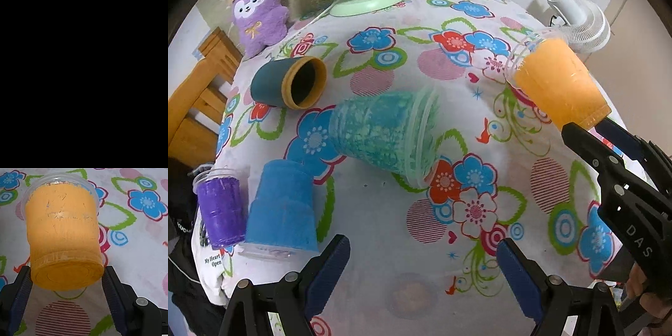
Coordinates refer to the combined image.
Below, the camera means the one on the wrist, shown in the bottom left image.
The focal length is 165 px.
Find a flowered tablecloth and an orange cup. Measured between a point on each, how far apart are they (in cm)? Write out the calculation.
Flowered tablecloth: pixel (146, 254), depth ≈ 20.0 cm
Orange cup: pixel (64, 236), depth ≈ 10.4 cm
Offset in the image plane ≈ 11.1 cm
Depth offset = 20.0 - 10.4 = 9.6 cm
Straight-line distance = √(offset in the image plane² + depth offset²) = √(11.1² + 9.6²) = 14.7 cm
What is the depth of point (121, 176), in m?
0.326
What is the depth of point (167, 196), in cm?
27.9
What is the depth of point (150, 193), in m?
0.284
